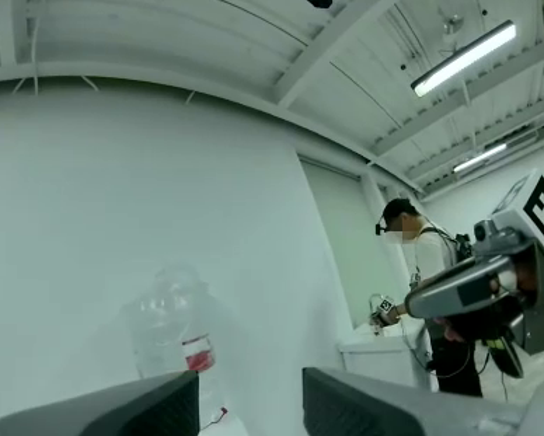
The front-to-back separation from the spot at pixel (181, 300) back to the spot at pixel (342, 227) is 59.1 inches.
In the comparison between the spot at pixel (111, 126) and the spot at pixel (241, 93), the closer to the camera is the spot at pixel (111, 126).
Straight-line distance, the spot at pixel (140, 189) to the spot at pixel (215, 168): 18.9 inches.
The segment joining the spot at pixel (342, 227) and the spot at pixel (181, 300) has a length of 70.0 inches.
A string stretched from the spot at pixel (241, 93) to the spot at pixel (275, 383) would measure 74.6 inches.
From the camera's viewpoint, the farther of the spot at pixel (275, 383) and the spot at pixel (215, 168) is the spot at pixel (215, 168).
The camera sees the spot at pixel (140, 189) at a depth of 37.4 inches.
